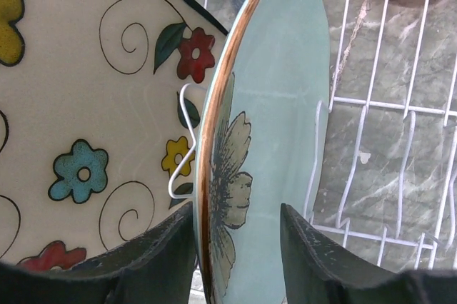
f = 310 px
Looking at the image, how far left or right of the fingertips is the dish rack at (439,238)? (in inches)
Approximately 6.8in right.
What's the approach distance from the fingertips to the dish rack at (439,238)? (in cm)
Roughly 4.8cm.
